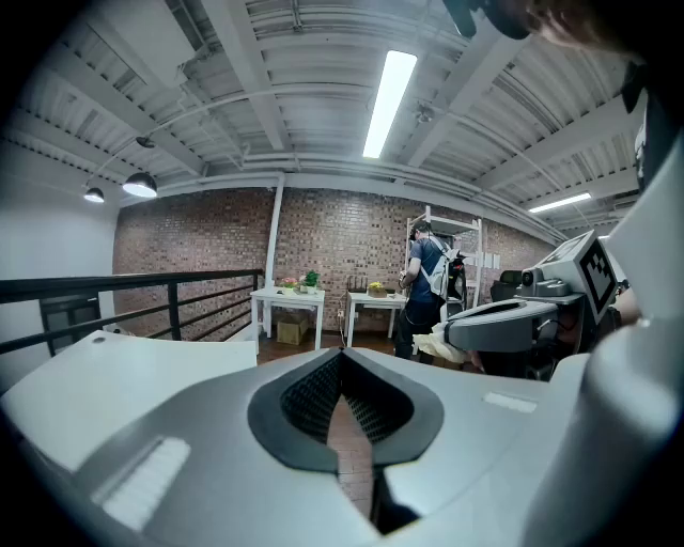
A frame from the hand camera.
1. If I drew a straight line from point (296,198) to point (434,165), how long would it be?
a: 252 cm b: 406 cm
a
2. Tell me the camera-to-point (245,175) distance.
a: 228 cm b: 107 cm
a
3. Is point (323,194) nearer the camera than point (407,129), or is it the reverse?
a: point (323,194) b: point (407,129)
b
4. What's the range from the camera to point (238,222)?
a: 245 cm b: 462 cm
a
